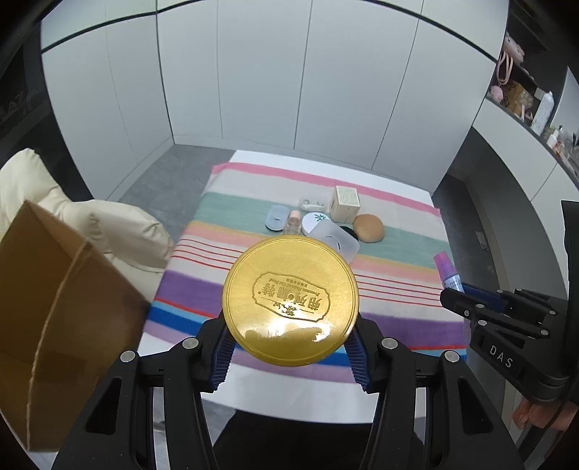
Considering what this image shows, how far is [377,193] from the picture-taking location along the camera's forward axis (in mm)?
479

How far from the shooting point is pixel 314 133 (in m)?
1.096

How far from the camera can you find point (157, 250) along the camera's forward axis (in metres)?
0.341

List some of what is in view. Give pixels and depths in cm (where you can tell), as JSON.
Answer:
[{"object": "worktop", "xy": [250, 398], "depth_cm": 23.7}, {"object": "cardboard box", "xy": [47, 322]}, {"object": "gold lid", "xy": [291, 300], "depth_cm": 8.5}]

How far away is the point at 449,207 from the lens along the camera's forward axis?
1210mm

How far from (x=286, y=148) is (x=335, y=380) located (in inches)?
48.10

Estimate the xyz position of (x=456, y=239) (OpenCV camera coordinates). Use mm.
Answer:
(1005, -27, 1047)

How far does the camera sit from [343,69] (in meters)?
0.759

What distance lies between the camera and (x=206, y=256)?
352 mm

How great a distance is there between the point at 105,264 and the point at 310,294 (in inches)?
9.43

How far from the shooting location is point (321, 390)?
249 millimetres

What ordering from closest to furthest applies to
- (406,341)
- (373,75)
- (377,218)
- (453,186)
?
(406,341), (377,218), (373,75), (453,186)

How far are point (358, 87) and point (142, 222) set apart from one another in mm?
1038

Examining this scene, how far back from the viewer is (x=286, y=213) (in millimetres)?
403

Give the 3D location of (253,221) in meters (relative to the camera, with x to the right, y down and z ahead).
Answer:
(-0.063, -0.043, 0.402)

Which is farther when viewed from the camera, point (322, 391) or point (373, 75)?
point (373, 75)

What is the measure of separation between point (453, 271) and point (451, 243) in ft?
3.834

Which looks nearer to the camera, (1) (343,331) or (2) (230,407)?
(1) (343,331)
